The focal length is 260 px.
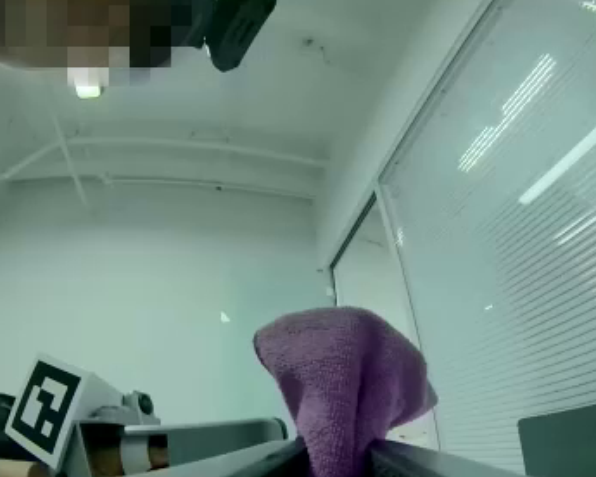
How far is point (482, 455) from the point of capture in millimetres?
500

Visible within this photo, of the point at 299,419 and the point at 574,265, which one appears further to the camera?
the point at 574,265

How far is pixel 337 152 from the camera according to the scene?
8.105ft

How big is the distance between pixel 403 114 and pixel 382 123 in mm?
245

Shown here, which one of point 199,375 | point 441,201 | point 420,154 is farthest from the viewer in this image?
point 199,375

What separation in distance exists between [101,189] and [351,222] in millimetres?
2645

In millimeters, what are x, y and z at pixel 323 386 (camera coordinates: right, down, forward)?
(9, 56, 88)

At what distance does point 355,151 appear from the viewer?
206.4 centimetres

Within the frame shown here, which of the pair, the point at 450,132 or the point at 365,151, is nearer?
the point at 450,132

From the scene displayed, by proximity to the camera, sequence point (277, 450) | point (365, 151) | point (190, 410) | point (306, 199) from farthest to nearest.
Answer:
1. point (306, 199)
2. point (365, 151)
3. point (190, 410)
4. point (277, 450)

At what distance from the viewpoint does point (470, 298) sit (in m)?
0.766

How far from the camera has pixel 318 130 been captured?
8.720 ft

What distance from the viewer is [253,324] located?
1.939 metres

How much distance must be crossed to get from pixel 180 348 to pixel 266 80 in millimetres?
2296

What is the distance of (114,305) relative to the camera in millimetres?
1854

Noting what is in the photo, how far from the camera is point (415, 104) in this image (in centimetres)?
128.2

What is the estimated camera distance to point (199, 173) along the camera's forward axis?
2.752 metres

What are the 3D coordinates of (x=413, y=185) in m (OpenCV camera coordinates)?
(0.569, -0.284, 1.259)

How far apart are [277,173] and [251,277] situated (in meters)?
1.268

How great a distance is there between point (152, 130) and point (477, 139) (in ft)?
9.316

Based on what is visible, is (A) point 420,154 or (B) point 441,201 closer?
(B) point 441,201

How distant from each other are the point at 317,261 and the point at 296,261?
0.634ft

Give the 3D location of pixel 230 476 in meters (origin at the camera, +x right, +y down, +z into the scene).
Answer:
(-0.023, 0.070, 0.058)
